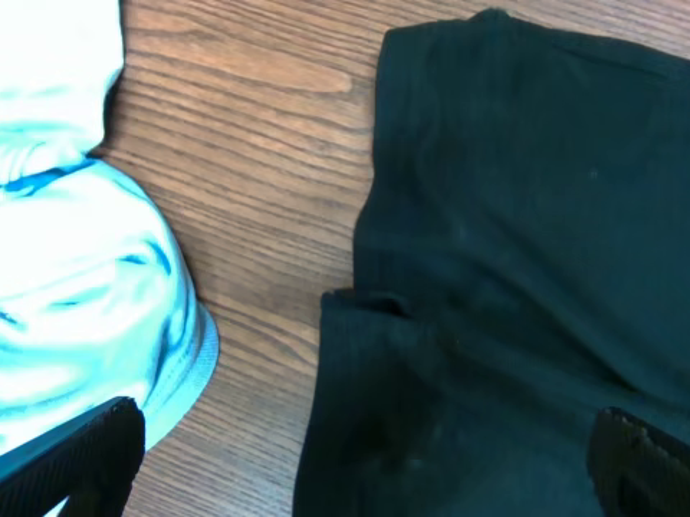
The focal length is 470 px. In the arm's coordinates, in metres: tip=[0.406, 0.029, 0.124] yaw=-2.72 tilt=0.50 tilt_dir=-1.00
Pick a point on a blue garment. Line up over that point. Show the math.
Blue garment: at (59, 322)
Where the gripper would land: (388, 341)
Offset right in the picture ≈ -0.152 m
Offset up in the picture ≈ 0.008 m
Picture right, in the arm's axes = (cos(yaw), sin(yaw)) = (cos(-2.72), sin(-2.72)) = (-0.912, -0.409)
Picture up, in the arm's axes = (-sin(yaw), cos(yaw)) = (0.409, -0.912)
Move = offset right × picture right + offset up × picture up = -0.152 × (-0.912, -0.409) + 0.008 × (0.409, -0.912) = (0.142, 0.055) m
Target = tip + move = (0.406, 0.029) + (0.142, 0.055) = (0.548, 0.084) m
Length of the move = √(0.142² + 0.055²) = 0.152 m
Lined up to begin with (within 0.02 m)? 0.152 ≥ 0.02, so no
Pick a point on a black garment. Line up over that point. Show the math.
Black garment: at (592, 227)
Where the gripper would land: (388, 341)
Offset right in the picture ≈ 0.095 m
Offset up in the picture ≈ 0.054 m
Picture right, in the arm's axes = (cos(yaw), sin(yaw)) = (cos(-2.72), sin(-2.72)) = (-0.912, -0.409)
Picture up, in the arm's axes = (-sin(yaw), cos(yaw)) = (0.409, -0.912)
Move = offset right × picture right + offset up × picture up = 0.095 × (-0.912, -0.409) + 0.054 × (0.409, -0.912) = (-0.065, -0.088) m
Target = tip + move = (0.406, 0.029) + (-0.065, -0.088) = (0.341, -0.059) m
Length of the move = √((-0.065)² + (-0.088)²) = 0.109 m
Lined up to begin with (within 0.02 m)? 0.109 ≥ 0.02, so no
